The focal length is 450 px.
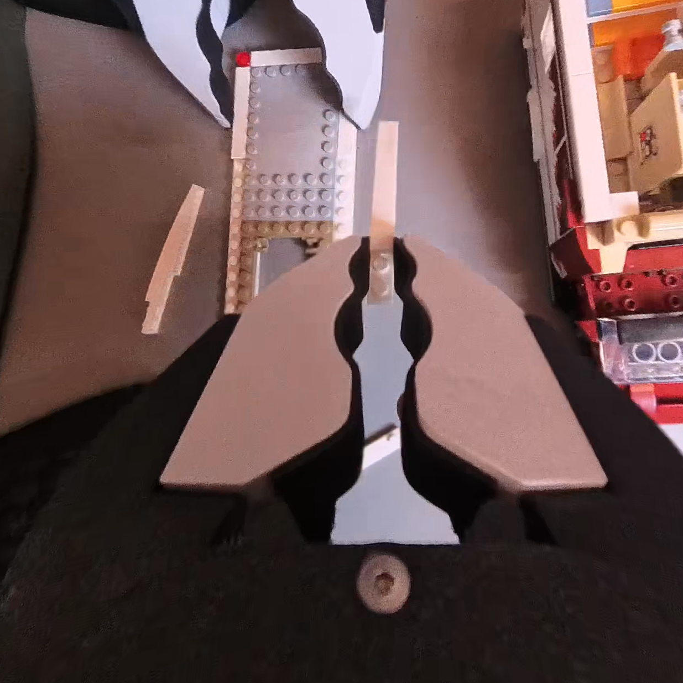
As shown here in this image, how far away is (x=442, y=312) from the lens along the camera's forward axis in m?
0.094

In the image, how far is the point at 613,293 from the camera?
0.165 meters

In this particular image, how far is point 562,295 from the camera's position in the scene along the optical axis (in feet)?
0.602

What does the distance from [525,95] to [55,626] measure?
230mm

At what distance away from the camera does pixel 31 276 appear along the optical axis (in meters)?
0.266

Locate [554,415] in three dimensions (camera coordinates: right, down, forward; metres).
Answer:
(0.036, 0.011, 0.073)

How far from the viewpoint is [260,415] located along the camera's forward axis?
3.07 inches

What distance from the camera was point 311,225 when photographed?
21.5 centimetres

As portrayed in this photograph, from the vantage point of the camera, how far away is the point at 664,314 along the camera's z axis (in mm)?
160

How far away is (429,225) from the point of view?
20.6 centimetres

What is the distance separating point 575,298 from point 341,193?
118mm

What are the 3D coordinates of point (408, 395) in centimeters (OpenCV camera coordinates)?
(1.2, 0.8, 7.9)

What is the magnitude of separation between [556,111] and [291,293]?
123mm

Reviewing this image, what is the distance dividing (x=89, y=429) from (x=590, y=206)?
24.2 cm
